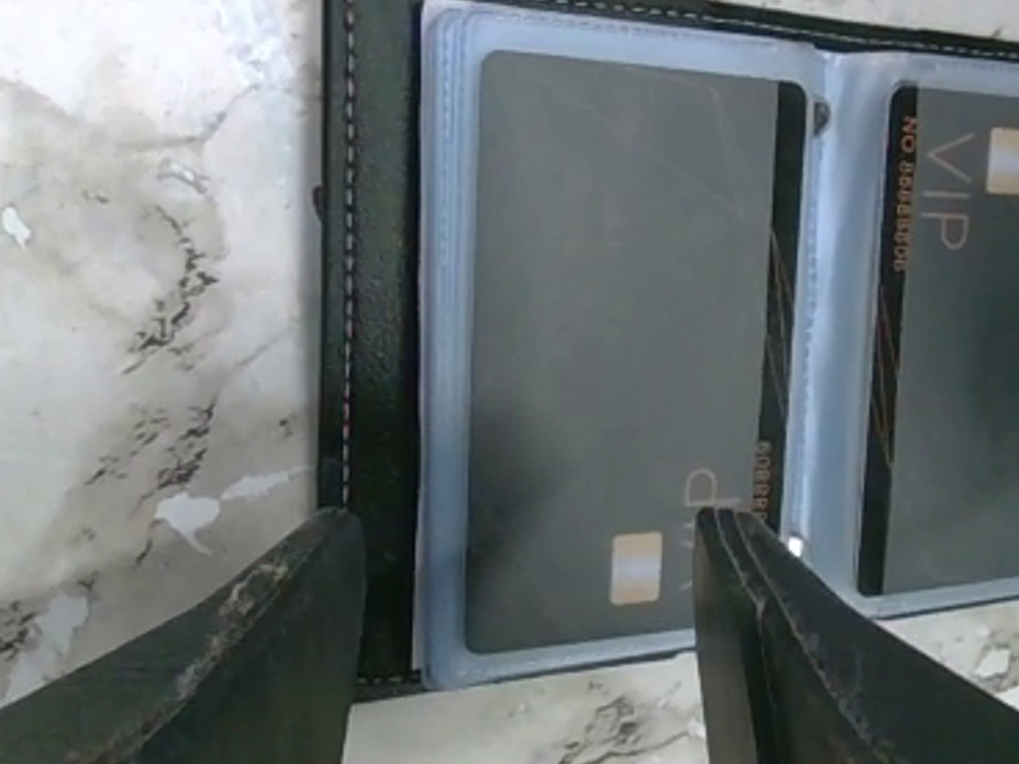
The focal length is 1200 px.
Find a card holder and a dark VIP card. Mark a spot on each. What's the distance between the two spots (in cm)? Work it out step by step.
Card holder: pixel (602, 344), depth ≈ 17.6 cm
Dark VIP card: pixel (1001, 170), depth ≈ 20.4 cm
Difference across the image ≈ 7.5 cm
Depth difference = 20.4 - 17.6 = 2.8 cm
Straight-line distance = √(difference across the image² + depth difference²) = √(7.5² + 2.8²) = 8.0 cm
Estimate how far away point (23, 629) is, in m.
0.156
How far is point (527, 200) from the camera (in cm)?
16.9
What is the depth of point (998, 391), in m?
0.211
